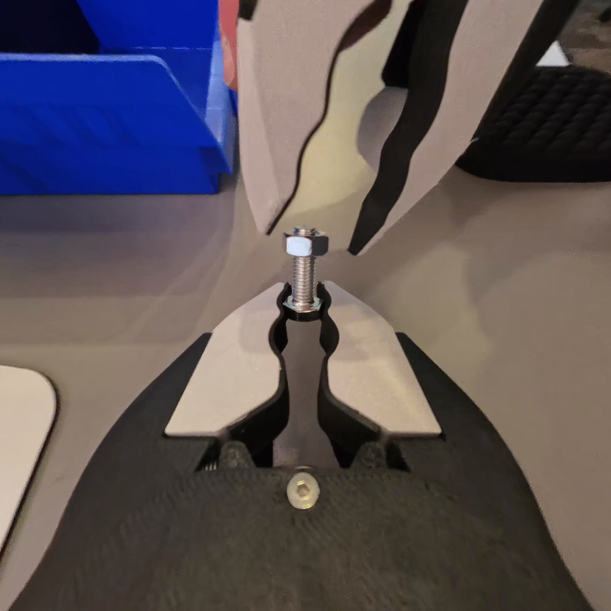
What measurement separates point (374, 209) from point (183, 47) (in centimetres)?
32.7

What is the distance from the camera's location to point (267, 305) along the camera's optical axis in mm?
108

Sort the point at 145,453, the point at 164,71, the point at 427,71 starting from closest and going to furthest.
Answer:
the point at 145,453, the point at 427,71, the point at 164,71

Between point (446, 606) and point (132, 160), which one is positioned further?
point (132, 160)

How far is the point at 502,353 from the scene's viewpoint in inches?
7.28

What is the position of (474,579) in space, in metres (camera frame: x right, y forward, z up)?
(0.025, 0.039, -0.041)

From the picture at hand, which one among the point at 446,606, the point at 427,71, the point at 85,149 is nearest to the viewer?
the point at 446,606

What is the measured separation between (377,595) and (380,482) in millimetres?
15

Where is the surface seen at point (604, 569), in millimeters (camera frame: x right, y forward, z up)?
(168, 146, -149)

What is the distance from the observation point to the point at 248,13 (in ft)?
0.20

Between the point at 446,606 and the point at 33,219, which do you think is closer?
the point at 446,606

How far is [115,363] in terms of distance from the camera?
0.18 metres

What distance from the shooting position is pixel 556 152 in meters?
0.22

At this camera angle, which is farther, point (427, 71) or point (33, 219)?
point (33, 219)

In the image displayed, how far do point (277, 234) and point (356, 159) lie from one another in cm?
10.5

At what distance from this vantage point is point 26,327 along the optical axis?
0.18m

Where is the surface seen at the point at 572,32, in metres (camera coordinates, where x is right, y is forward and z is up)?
(1.533, 1.520, 1.563)

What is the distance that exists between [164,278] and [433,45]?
196mm

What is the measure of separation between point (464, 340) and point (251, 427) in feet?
0.58

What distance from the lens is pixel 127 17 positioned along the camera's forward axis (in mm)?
254

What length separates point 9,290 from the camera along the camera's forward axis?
0.19 metres

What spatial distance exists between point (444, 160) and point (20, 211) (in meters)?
0.31

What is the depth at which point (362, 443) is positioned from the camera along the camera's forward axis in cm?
6.7
